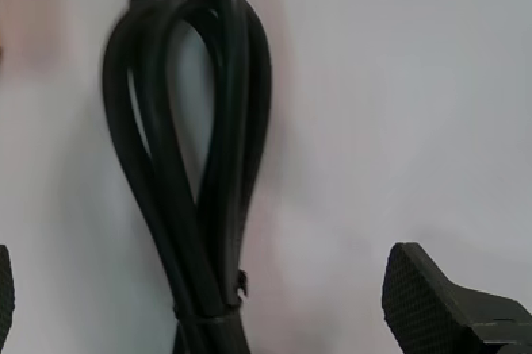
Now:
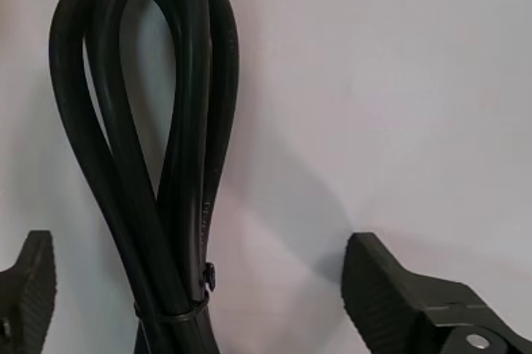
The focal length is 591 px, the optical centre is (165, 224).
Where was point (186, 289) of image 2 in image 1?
[221, 294]
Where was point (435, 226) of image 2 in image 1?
[456, 232]
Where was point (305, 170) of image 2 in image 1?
[334, 180]
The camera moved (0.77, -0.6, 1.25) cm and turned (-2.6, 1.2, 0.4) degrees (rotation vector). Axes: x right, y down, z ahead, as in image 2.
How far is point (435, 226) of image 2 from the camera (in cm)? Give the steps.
In image 1: (456, 232)
Lens distortion: small
Corrected for the turn = (456, 232) rotated by (2.6, -1.2, -0.4) degrees = (441, 203)
Shift in y = 203 - 226 = -23 px
Pixels from centre = 203 - 224 = -21 px
Depth = (focal length · move down - pixels from centre · move ahead) / shift = (591 · (-0.6) - (-21) · 1.25) / (-23) = (-354.6 - (-26.25)) / (-23) = -328.35 / (-23) = 14.3 cm
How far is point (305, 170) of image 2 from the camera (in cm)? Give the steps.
In image 1: (334, 180)
Lens distortion: small
Corrected for the turn = (334, 180) rotated by (2.6, -1.2, -0.4) degrees = (321, 152)
Shift in y = 152 - 170 = -18 px
Pixels from centre = 152 - 224 = -72 px
Depth = (focal length · move down - pixels from centre · move ahead) / shift = (591 · (-0.6) - (-72) · 1.25) / (-18) = (-354.6 - (-90)) / (-18) = -264.6 / (-18) = 14.7 cm
